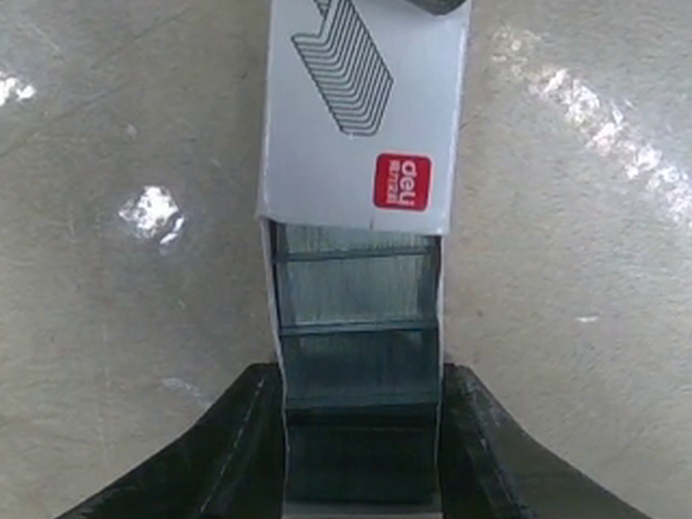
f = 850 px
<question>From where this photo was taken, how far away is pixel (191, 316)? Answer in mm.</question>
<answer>153 mm</answer>
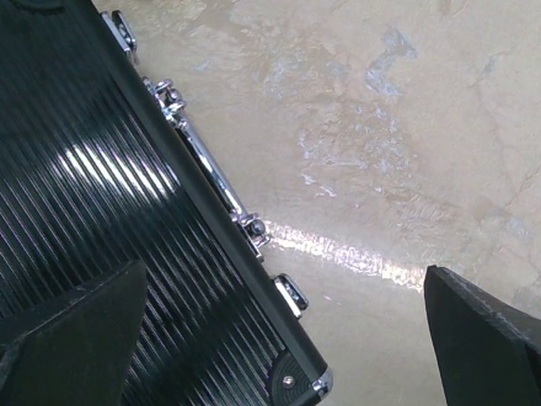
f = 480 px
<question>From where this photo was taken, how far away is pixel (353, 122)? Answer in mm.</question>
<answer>353 mm</answer>
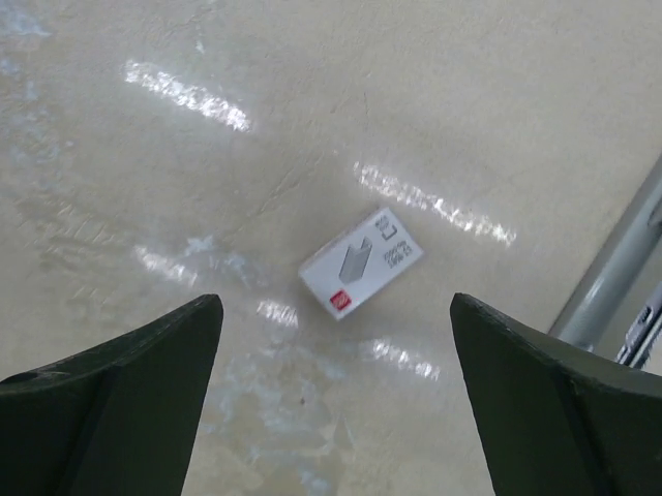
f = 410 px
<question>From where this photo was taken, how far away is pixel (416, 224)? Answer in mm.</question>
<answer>208 mm</answer>
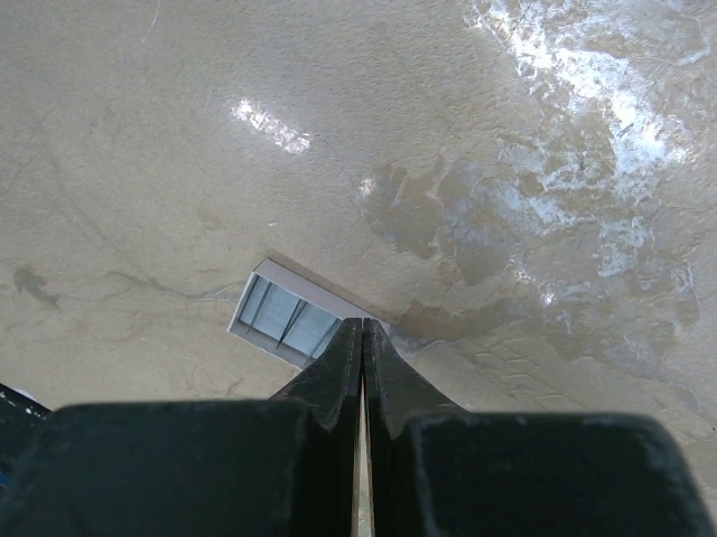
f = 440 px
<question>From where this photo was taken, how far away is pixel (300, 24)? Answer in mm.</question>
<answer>132 mm</answer>
